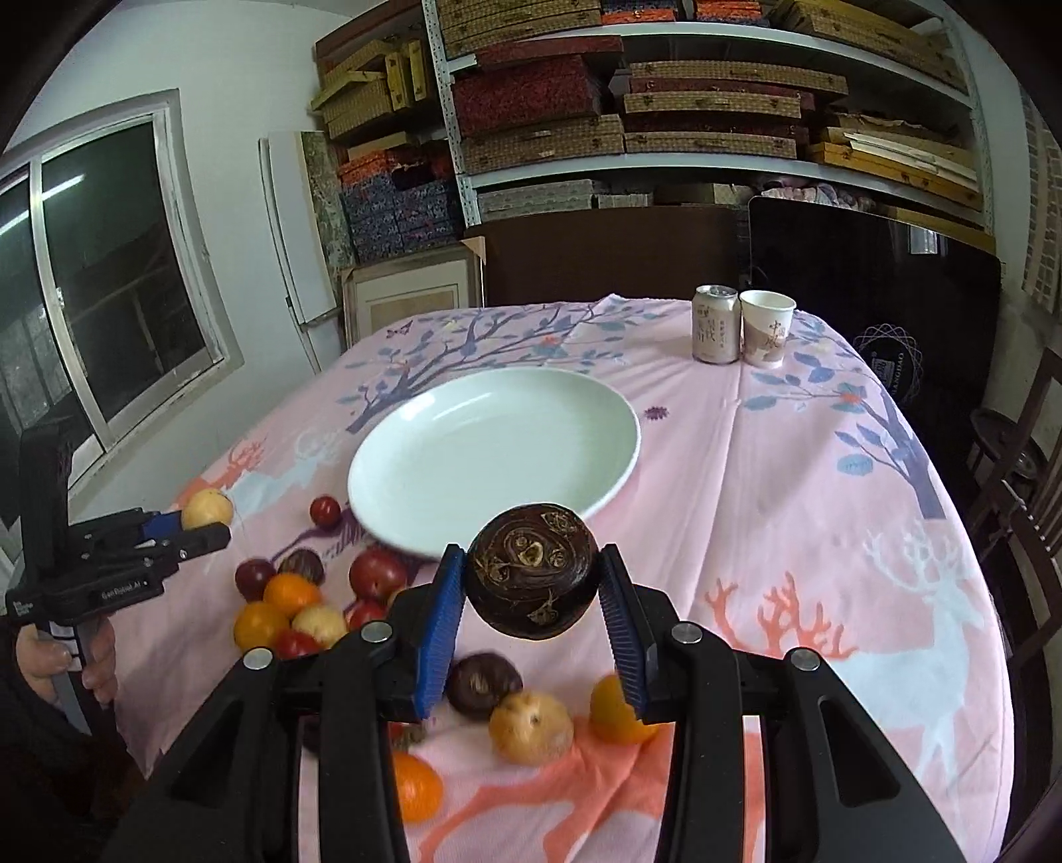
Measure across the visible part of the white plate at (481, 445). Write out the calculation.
Real size: about 25.4 cm
Edge pixels: (349, 494), (636, 417)
Size in the image = sqrt((636 - 349)^2 + (494 - 417)^2) = 297 px
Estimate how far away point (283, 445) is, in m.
0.47
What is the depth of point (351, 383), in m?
0.59
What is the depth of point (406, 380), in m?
0.57
